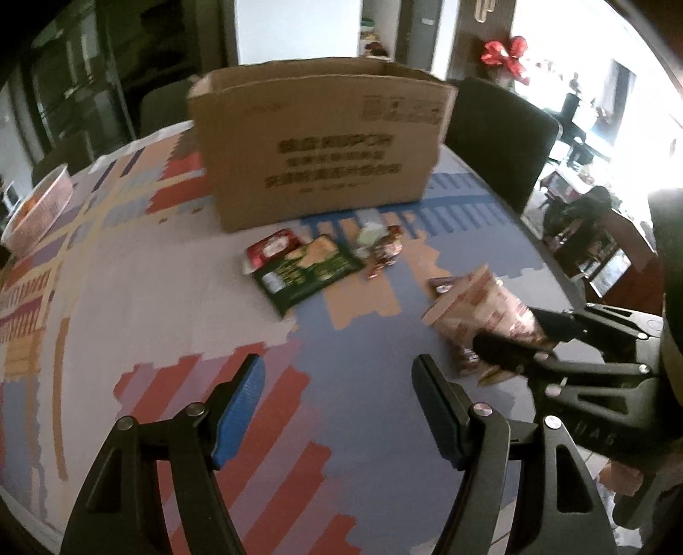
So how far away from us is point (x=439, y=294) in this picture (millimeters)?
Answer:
about 222 mm
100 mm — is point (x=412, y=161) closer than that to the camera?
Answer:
no
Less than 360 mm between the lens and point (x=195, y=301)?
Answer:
yes
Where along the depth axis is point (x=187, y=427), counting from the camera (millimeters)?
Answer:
about 63 mm
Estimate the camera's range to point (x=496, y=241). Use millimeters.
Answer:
about 269 mm
